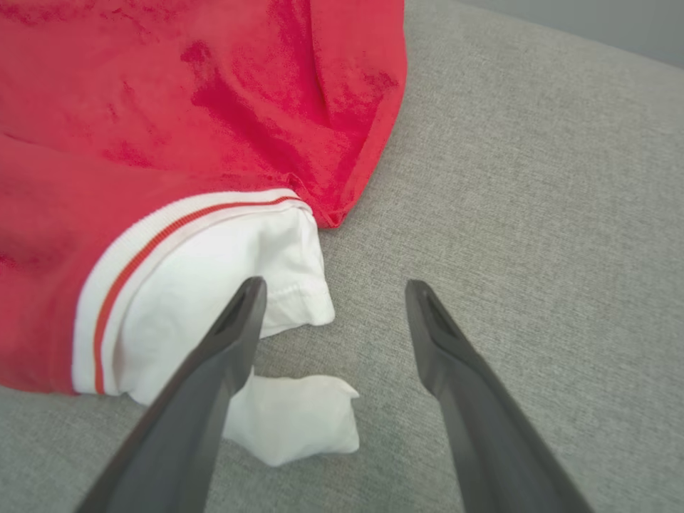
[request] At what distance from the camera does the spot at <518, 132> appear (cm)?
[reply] about 21.0 centimetres
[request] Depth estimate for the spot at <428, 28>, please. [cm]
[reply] about 25.1 centimetres
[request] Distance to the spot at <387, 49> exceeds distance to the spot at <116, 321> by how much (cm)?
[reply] about 7.2 centimetres
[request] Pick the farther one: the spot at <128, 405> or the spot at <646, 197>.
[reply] the spot at <646, 197>
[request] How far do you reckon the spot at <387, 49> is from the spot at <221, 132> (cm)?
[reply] about 9.9 centimetres
